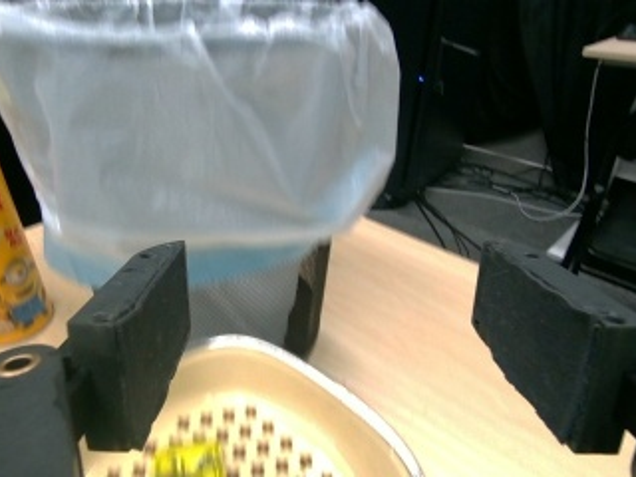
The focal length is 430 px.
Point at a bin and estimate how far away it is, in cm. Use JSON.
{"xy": [179, 128], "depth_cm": 19.3}
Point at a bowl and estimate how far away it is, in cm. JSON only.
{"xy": [360, 408], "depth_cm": 19.4}
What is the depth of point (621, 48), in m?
1.23
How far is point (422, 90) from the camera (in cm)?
164.9
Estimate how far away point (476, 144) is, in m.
2.37
